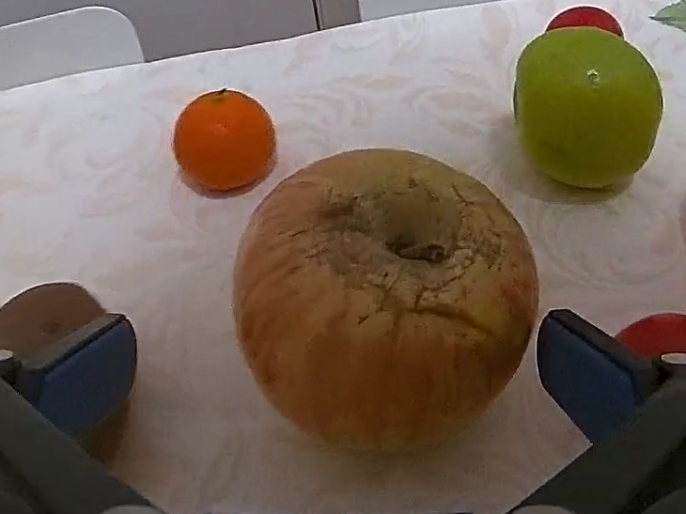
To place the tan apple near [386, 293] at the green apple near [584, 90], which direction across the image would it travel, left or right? Right.
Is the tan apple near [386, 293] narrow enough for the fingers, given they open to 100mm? Yes.
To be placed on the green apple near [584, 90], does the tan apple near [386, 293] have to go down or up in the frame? Up.
